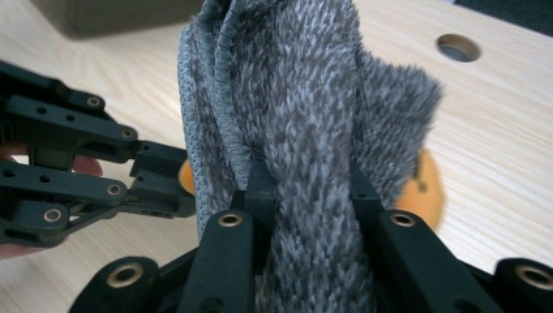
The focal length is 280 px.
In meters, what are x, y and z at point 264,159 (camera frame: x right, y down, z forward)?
(-0.004, 0.001, 0.087)

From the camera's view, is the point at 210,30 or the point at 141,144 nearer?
the point at 210,30

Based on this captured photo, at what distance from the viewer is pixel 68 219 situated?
0.108 metres

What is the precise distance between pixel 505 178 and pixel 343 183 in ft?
0.810

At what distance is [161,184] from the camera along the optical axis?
13.9cm

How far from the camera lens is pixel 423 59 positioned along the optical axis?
1.040ft

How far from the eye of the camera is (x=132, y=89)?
0.288 m

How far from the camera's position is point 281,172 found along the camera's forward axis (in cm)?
7.3

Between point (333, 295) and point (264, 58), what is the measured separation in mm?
71

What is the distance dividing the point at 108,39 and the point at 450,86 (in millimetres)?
385

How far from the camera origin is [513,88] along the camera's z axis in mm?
296

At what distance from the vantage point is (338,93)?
0.076 meters

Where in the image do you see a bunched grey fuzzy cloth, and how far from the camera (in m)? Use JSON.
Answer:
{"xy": [307, 98], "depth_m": 0.076}

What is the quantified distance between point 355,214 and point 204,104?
0.058 metres

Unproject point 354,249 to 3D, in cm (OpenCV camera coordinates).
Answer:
(1.9, 2.2, 6.7)

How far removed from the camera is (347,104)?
0.077m

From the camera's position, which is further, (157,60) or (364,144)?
(157,60)

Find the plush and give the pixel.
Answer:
(425, 187)

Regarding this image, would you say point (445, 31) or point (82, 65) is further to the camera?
point (445, 31)
